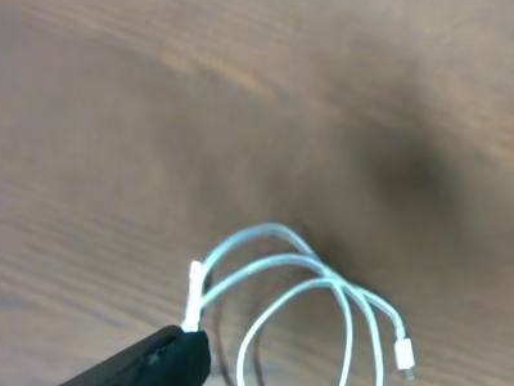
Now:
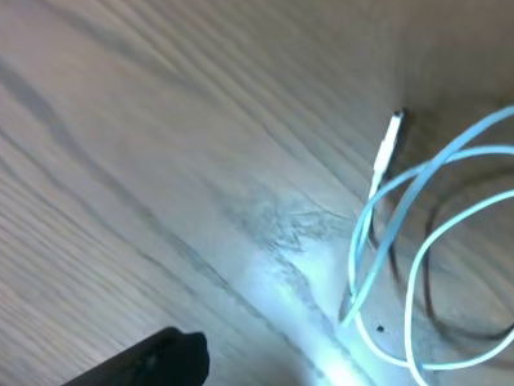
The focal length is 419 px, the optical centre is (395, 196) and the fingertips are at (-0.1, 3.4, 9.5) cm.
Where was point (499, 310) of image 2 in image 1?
[321, 384]
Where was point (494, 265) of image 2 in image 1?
[306, 350]
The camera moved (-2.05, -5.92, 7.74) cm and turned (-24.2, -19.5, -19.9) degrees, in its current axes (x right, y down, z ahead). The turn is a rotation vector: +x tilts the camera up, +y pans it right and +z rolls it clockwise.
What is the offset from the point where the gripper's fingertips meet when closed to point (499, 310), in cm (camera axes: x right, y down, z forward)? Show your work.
In image 1: (321, 384)
Lens distortion: small
Corrected for the turn = (321, 384) rotated by (24.2, 19.5, 19.9) degrees = (440, 188)
Disparity in y = 188 - 310 = -122 px
Pixels from centre = 188 - 196 = -8 px
Depth = (focal length · move down - pixels from centre · move ahead) / disparity = (419 · (-5.92) - (-8) · 7.74) / (-122) = (-2480.48 - (-61.92)) / (-122) = -2418.56 / (-122) = 19.8 cm
Right of the camera = (x - centre x) · depth / focal length = (499 - 395) · 19.8 / 419 = 4.9 cm
Down from the camera = (y - centre y) · depth / focal length = (310 - 196) · 19.8 / 419 = 5.4 cm
From the fingertips = (right, down, depth) - fingertips = (4.9, 5.4, 19.8) - (-0.1, 3.4, 9.5) = (5.0, 2.0, 10.3) cm
If I closed now, would that point be between the fingertips? no
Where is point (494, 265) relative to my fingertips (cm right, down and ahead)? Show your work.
In image 1: (306, 350)
Lens distortion: small
Corrected for the turn = (306, 350) rotated by (24.2, 19.5, 19.9) degrees = (436, 155)
Disparity in y = 155 - 265 = -110 px
Pixels from centre = 155 - 196 = -41 px
Depth = (focal length · move down - pixels from centre · move ahead) / disparity = (419 · (-5.92) - (-41) · 7.74) / (-110) = (-2480.48 - (-317.34)) / (-110) = -2163.14 / (-110) = 19.7 cm
Right of the camera = (x - centre x) · depth / focal length = (494 - 395) · 19.7 / 419 = 4.7 cm
Down from the camera = (y - centre y) · depth / focal length = (265 - 196) · 19.7 / 419 = 3.2 cm
From the fingertips = (right, down, depth) - fingertips = (4.7, 3.2, 19.7) - (-0.1, 3.4, 9.5) = (4.8, -0.2, 10.2) cm
If I closed now, would that point be between the fingertips? no
